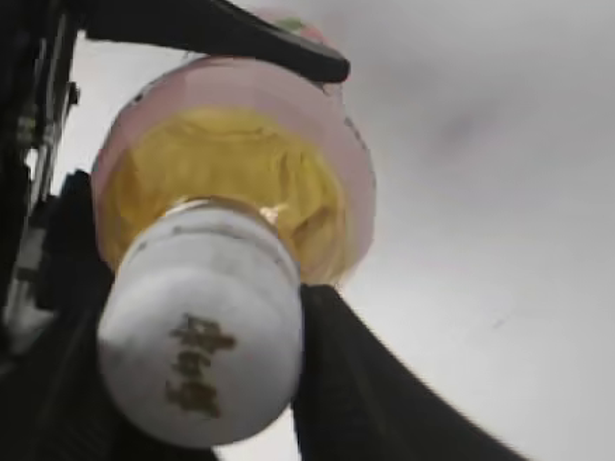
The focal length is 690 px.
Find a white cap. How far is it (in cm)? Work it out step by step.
Position in the image: (200, 328)
Edge pixels: (167, 442), (247, 215)
Apparent span = √((247 − 167)² + (442 − 215)²) = 241 px
Actual span ≈ 3.7 cm
Distance from the camera = focal length × actual span / apparent span = 690 × 3.7 / 241 = 10.6 cm
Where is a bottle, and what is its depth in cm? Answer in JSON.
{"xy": [233, 187], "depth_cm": 13.4}
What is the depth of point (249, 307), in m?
0.097
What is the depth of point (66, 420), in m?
0.085
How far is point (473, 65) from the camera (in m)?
0.326
